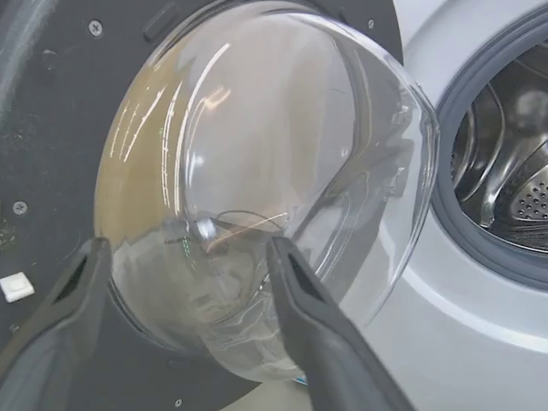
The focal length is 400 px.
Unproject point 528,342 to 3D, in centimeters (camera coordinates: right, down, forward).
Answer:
(32.9, 18.0, 56.6)

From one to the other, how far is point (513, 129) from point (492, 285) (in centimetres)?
40.3

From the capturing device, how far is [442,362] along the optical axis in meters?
0.61

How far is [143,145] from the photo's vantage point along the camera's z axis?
0.23 meters

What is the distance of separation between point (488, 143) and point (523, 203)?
140 millimetres

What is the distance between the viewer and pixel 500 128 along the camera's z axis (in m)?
0.84

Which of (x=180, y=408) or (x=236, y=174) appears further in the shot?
(x=180, y=408)

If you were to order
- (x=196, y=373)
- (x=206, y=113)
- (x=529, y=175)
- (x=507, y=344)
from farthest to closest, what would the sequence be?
1. (x=529, y=175)
2. (x=507, y=344)
3. (x=196, y=373)
4. (x=206, y=113)

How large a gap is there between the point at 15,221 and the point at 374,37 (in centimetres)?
34.6

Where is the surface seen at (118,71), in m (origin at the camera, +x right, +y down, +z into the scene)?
(-0.092, -0.080, 0.227)

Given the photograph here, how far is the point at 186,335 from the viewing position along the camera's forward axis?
0.26 meters

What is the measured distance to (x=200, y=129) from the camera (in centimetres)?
23.2

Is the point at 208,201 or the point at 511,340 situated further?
the point at 511,340

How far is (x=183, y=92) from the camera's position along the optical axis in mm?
231

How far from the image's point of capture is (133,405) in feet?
0.98

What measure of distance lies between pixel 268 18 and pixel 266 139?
74mm

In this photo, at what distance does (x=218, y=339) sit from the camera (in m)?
0.25

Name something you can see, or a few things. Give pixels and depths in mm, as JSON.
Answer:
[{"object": "door", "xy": [6, 146], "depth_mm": 189}]
